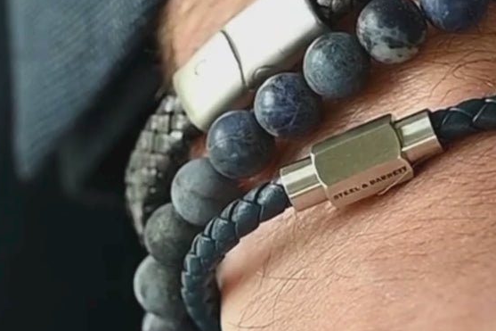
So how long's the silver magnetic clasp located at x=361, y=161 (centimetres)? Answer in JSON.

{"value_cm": 2.0}

